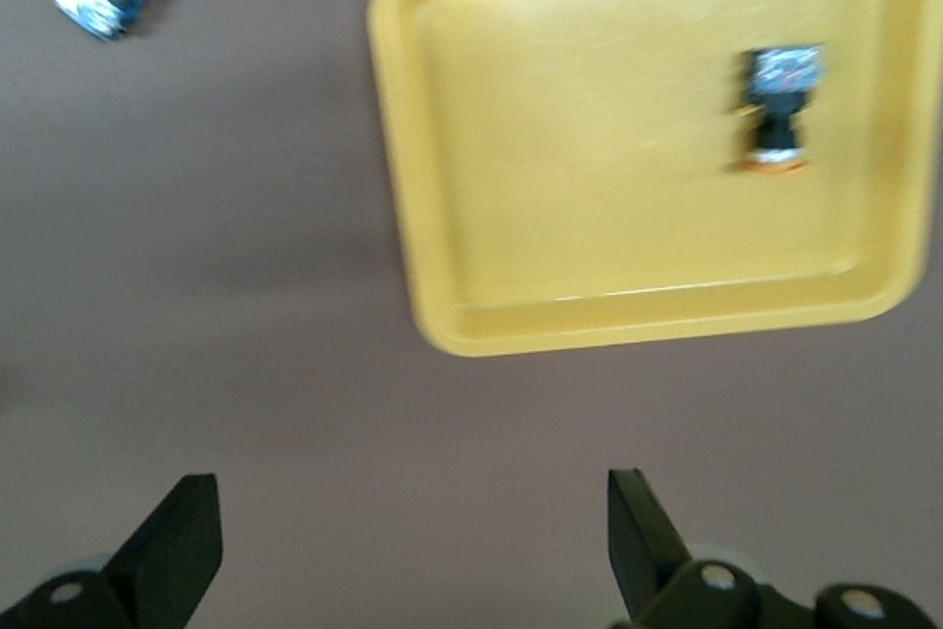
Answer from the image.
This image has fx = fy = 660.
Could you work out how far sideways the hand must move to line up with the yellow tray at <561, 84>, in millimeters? Right: 80mm.
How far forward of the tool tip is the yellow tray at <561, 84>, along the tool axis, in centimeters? 27cm.
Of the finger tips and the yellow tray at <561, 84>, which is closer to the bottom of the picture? The finger tips.
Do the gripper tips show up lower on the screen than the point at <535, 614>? No.
